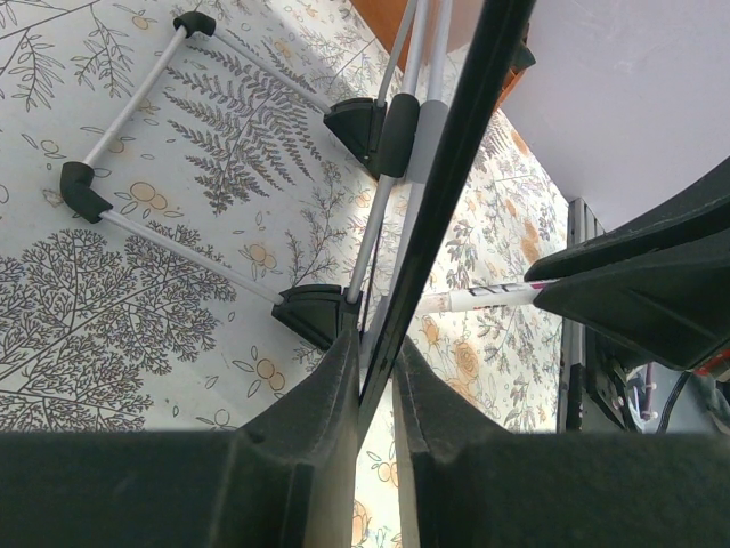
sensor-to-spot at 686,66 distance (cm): 61.9
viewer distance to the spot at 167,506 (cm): 3.1
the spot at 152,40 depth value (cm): 26.6
